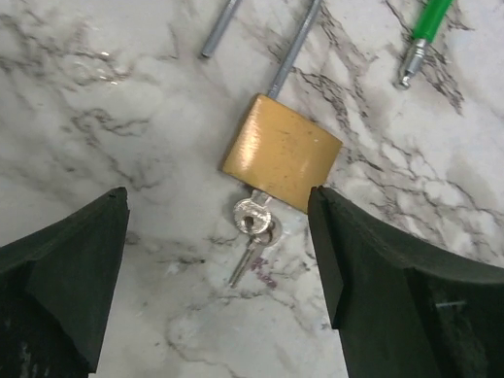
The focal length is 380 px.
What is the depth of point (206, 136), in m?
0.201
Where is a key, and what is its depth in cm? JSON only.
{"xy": [265, 239], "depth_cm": 21.4}
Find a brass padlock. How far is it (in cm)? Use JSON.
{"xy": [283, 154], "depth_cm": 19.7}
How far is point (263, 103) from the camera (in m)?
0.194
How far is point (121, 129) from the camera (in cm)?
18.7
